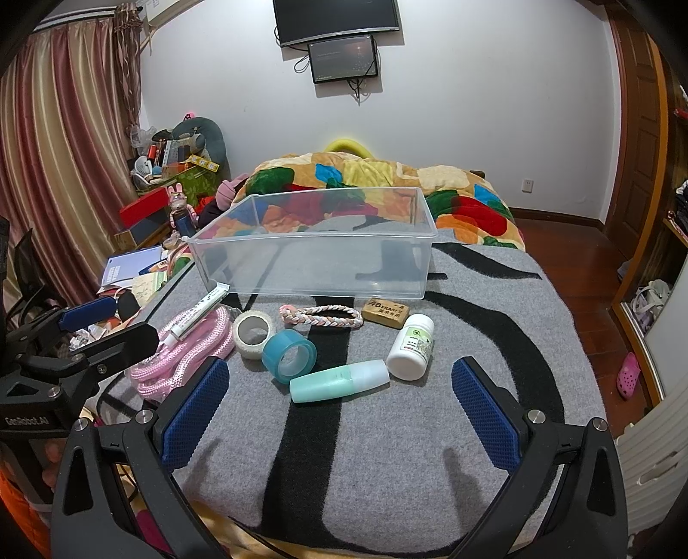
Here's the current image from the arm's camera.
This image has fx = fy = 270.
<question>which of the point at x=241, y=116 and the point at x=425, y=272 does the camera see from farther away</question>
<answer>Ranking the point at x=241, y=116 and the point at x=425, y=272 by depth, the farther comes out as the point at x=241, y=116.</answer>
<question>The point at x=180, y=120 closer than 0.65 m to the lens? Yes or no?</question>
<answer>no</answer>
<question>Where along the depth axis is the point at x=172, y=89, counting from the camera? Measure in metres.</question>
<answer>Seen from the camera, the point at x=172, y=89 lies at a depth of 1.33 m.</answer>
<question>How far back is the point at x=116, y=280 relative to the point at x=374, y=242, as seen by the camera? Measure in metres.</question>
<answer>From the camera, the point at x=116, y=280 is more distant than the point at x=374, y=242 by 0.46 m.</answer>
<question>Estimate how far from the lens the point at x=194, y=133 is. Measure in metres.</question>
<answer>The point at x=194, y=133 sits 1.47 m from the camera.</answer>
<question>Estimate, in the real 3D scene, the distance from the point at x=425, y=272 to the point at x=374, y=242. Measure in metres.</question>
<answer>A straight line from the point at x=425, y=272 to the point at x=374, y=242 would be 0.06 m long.</answer>
